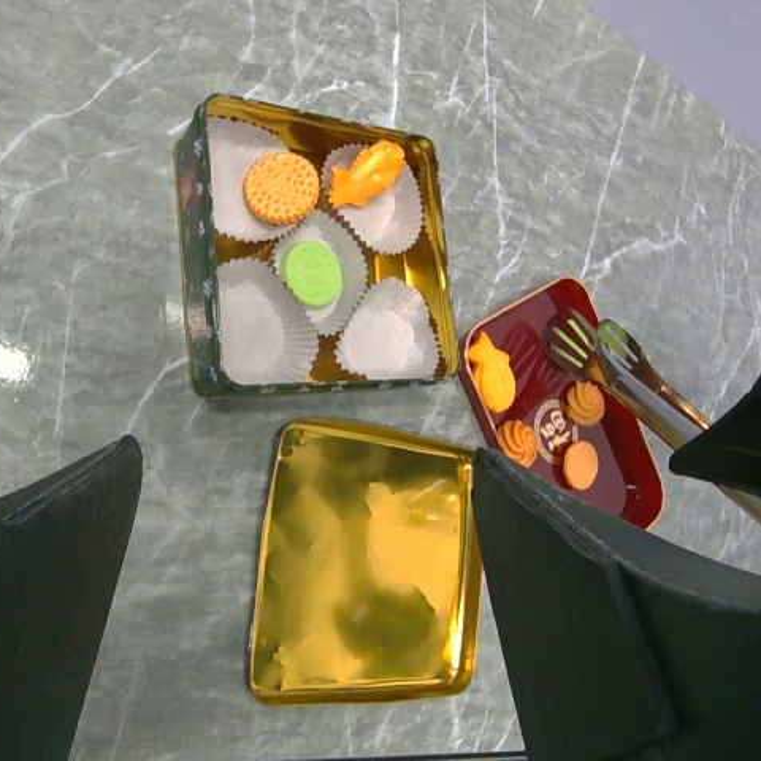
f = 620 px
On a centred gripper, which side is a bumper pad against the gold tin at (192, 302) least needed, left or right?
Right
Would the test x > width / 2 evaluate to true for the gold tin at (192, 302)?
No
